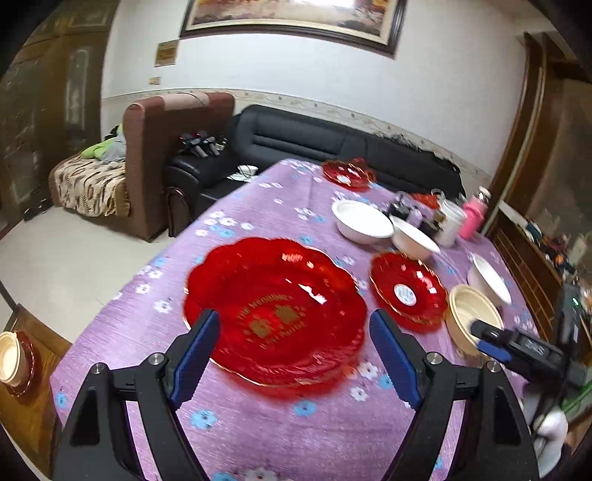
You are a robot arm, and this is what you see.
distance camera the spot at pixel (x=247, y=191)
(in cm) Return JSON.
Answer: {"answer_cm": 48.8}
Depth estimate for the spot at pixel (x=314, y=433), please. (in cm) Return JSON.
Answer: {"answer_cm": 16.5}
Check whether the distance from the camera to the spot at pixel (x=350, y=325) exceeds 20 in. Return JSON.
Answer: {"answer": false}
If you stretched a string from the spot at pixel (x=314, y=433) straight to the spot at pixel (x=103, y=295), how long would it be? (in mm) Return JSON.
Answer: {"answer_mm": 1341}
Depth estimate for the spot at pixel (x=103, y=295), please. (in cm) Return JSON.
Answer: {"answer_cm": 92.7}
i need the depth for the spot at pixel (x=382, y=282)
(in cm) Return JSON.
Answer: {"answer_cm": 35.7}
